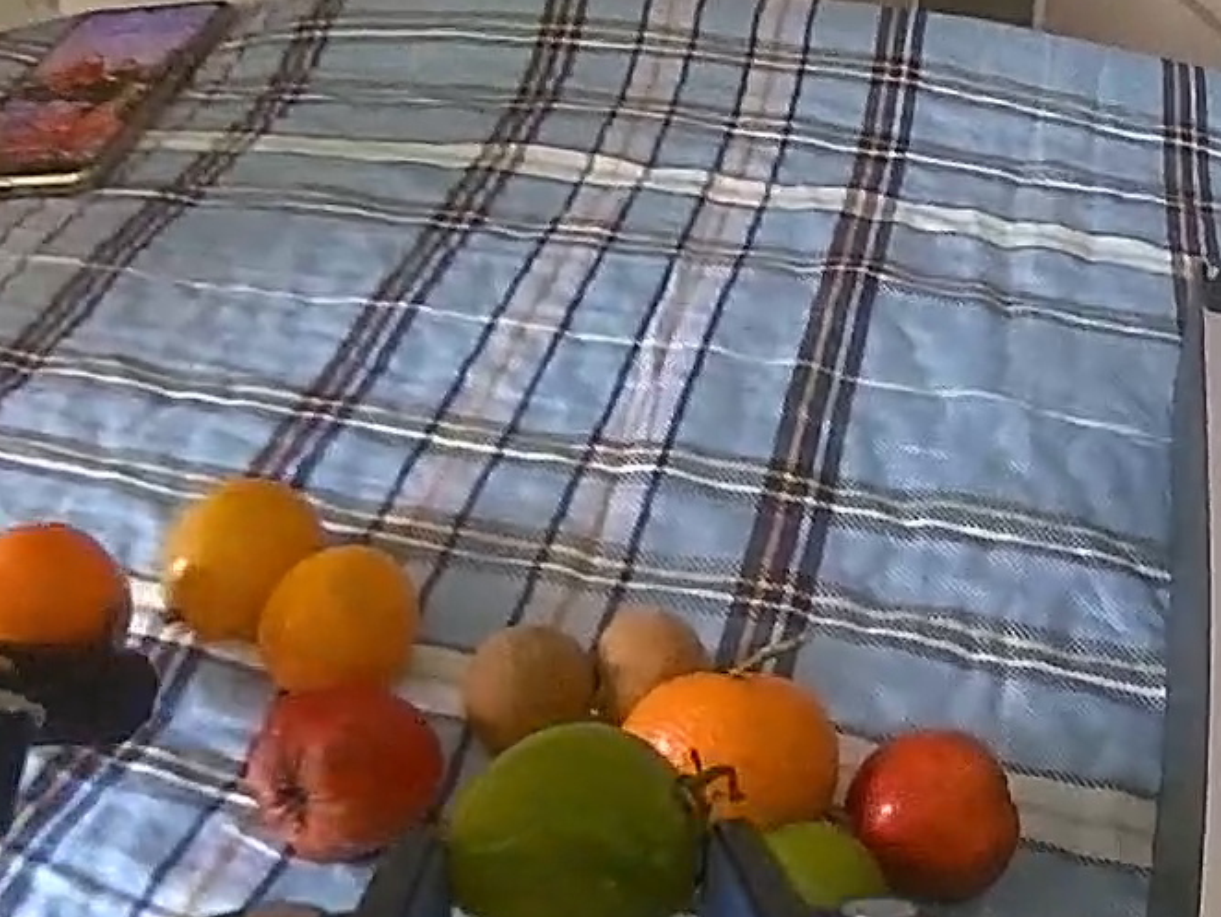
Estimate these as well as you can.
Q: In the wrist camera image, does the red fruit near 928,807 need to be moved right or left to be at the yellow fruit near 251,532?
A: left
Q: Is a finger opening of 2 inches too small for the red fruit near 928,807? Return a boolean.
A: false
Q: If someone slid the red fruit near 928,807 over to the yellow fruit near 251,532, would it travel up or down in the frame?
A: up
Q: I need to know whether the yellow fruit near 251,532 is too wide for fingers that open to 2 inches. Is it? Return a boolean.
A: false
